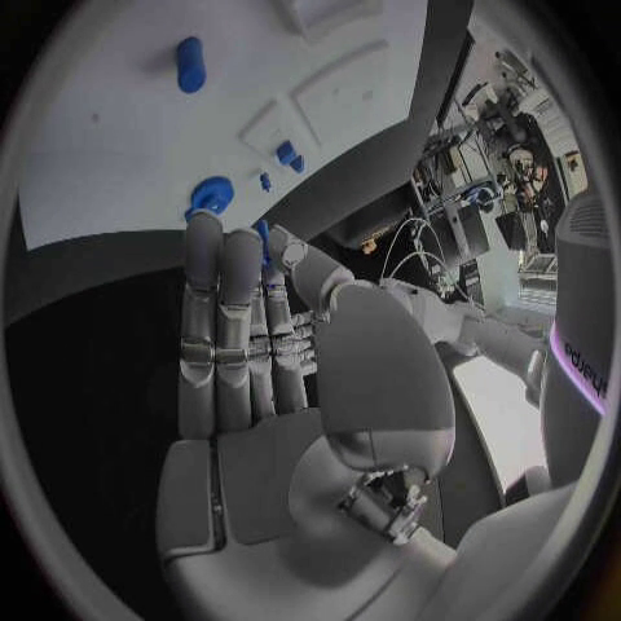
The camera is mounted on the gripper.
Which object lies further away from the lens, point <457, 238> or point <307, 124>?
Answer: point <457, 238>
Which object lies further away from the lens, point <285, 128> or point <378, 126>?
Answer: point <378, 126>
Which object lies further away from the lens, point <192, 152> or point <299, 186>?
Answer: point <299, 186>
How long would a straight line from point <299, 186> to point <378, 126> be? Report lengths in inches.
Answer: approximately 6.9 inches
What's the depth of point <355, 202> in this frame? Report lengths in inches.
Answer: approximately 21.8 inches
